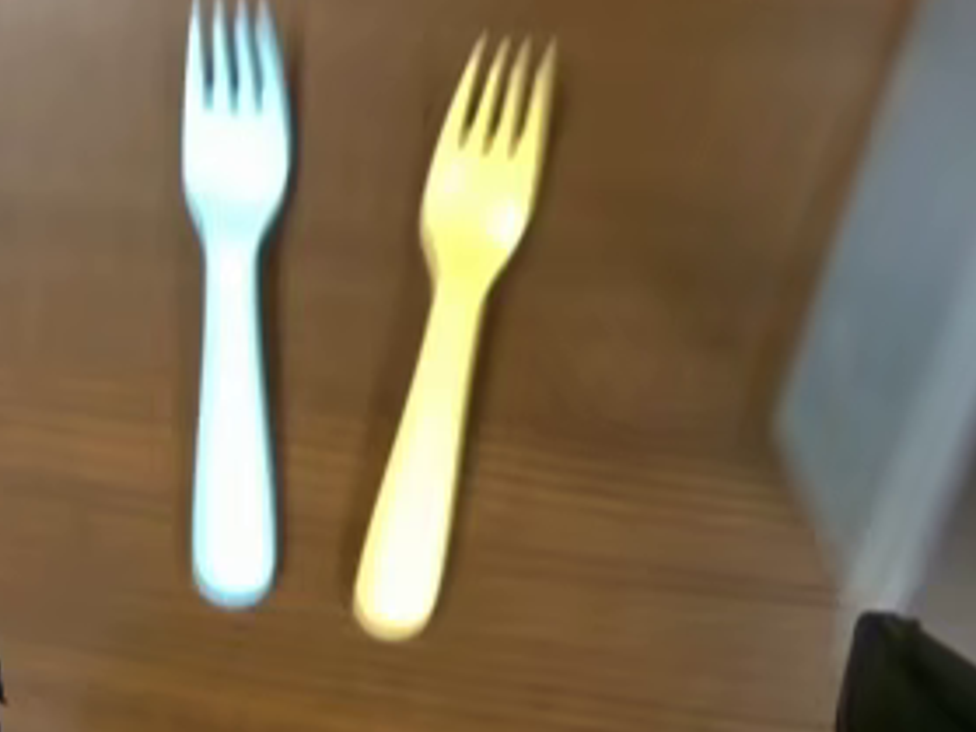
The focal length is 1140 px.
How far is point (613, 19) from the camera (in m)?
0.267
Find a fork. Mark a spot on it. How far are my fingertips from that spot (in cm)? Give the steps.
Where the fingertips would meet: at (415, 667), depth ≈ 9.5 cm
Fork: at (481, 187), depth ≈ 27.5 cm
Forward = object depth - fingertip depth = 27.5 - 9.5 = 18.0 cm
Right of the fingertips ≈ 1.4 cm
Down from the fingertips ≈ -5.2 cm
Distance = sqrt(forward^2 + right^2 + down^2) = sqrt(18.0^2 + 1.4^2 + (-5.2)^2) = 18.8 cm
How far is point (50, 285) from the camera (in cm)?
29.0
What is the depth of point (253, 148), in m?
0.273
